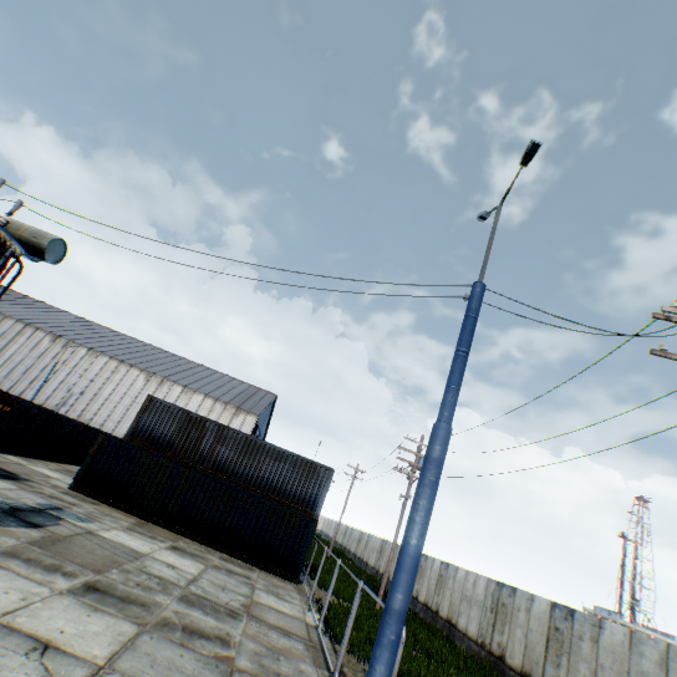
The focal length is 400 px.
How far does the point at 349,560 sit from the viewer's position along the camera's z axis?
43.3 meters

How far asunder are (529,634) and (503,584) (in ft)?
9.20

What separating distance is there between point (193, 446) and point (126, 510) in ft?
16.2

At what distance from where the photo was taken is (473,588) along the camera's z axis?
68.3ft

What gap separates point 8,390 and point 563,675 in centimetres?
5516

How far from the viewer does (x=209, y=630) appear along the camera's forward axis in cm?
901

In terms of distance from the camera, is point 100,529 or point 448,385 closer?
point 448,385

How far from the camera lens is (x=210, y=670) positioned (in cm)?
720

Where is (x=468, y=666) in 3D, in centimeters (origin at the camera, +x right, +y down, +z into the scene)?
(504, 1286, 1540)

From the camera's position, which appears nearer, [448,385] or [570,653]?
[448,385]

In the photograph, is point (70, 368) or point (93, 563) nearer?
point (93, 563)

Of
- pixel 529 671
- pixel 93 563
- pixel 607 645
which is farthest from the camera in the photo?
pixel 529 671

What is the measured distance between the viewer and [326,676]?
923 cm

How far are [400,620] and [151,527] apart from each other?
17089 mm

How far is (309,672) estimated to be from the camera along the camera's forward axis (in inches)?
355

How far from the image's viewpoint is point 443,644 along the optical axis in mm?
17190

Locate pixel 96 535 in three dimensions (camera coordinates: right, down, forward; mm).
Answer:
(-8212, 6733, 12858)

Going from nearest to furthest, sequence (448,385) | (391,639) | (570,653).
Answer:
(391,639) → (448,385) → (570,653)

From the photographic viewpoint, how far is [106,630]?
702 centimetres

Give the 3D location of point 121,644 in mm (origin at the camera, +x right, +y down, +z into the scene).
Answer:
(-3904, 5509, 6772)

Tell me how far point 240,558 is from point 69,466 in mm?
16949

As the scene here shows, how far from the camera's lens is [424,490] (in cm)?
562

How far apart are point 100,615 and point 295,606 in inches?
351
